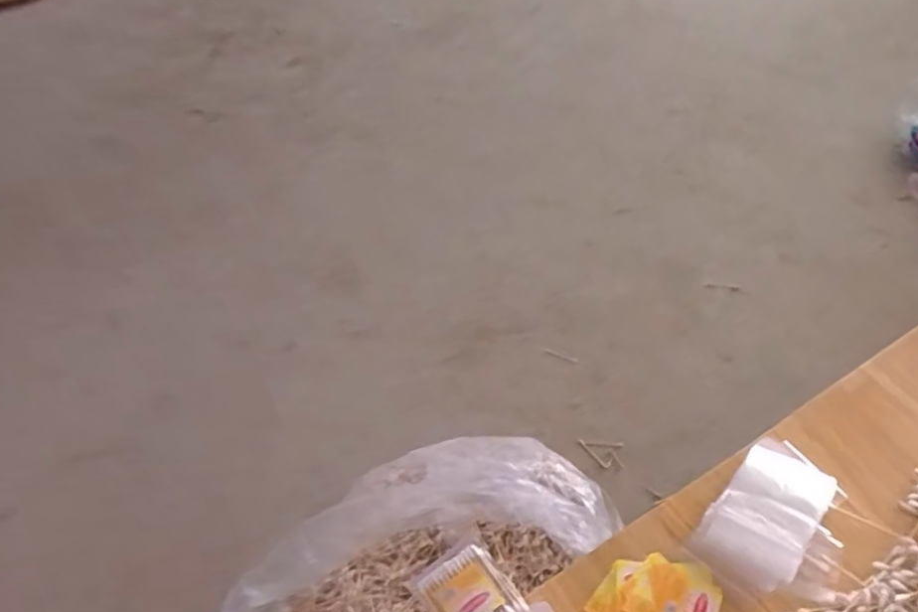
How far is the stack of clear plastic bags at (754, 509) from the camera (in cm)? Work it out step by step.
Opposite edges: (820, 470), (737, 588)
True size ≈ 10.8 cm
Size in the image = √((820 - 737)² + (588 - 470)²) = 144 px
Focal length ≈ 680 px
Depth = focal length · true size / size in the image = 680 · 10.8 / 144 = 51.0 cm
